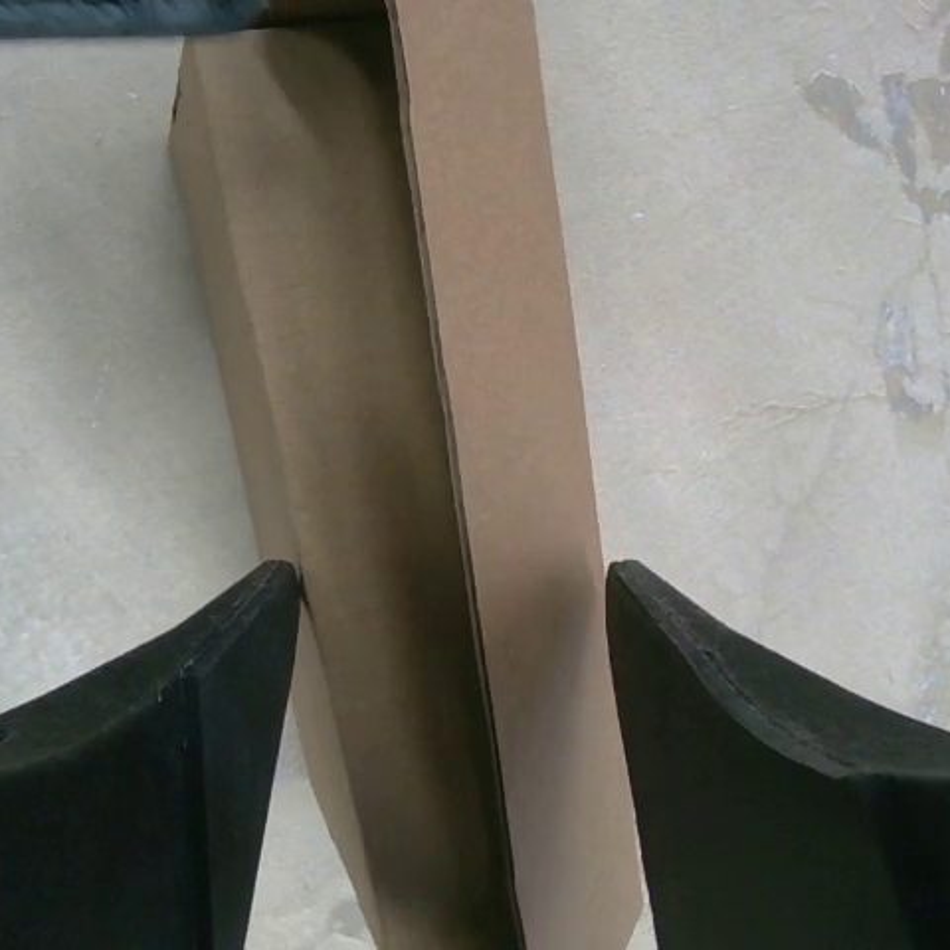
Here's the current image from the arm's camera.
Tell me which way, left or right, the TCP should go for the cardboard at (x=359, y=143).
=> left
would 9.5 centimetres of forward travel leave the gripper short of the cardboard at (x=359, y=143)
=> no
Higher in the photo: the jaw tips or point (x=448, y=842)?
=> the jaw tips
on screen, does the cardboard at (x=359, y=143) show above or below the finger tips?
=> above
